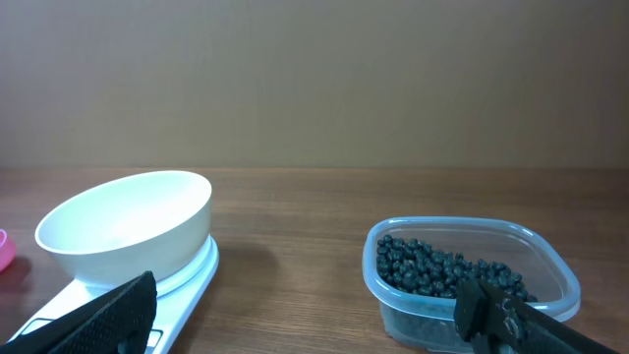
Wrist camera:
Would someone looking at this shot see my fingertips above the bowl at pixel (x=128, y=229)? No.
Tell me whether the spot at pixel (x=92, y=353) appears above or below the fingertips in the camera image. In the camera image, the spot at pixel (x=92, y=353) is below the fingertips.
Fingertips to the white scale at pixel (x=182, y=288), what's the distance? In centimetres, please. The separation between the fingertips and the white scale measures 28 centimeters.
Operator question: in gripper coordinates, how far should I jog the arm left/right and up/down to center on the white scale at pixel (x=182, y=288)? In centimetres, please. To line the gripper up with the white scale at pixel (x=182, y=288) in its own frame, it should move 13 centimeters to the left and 17 centimeters down.
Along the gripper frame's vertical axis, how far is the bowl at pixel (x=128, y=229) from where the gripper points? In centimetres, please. In gripper coordinates, the vertical correction needed to align with the bowl at pixel (x=128, y=229) is 15 centimeters down.
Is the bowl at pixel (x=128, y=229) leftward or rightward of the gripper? To reach the bowl at pixel (x=128, y=229), the hand has to go left.
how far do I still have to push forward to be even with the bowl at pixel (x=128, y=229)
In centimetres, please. Measured along the approach axis, the fingertips are short of the bowl at pixel (x=128, y=229) by 25 centimeters.
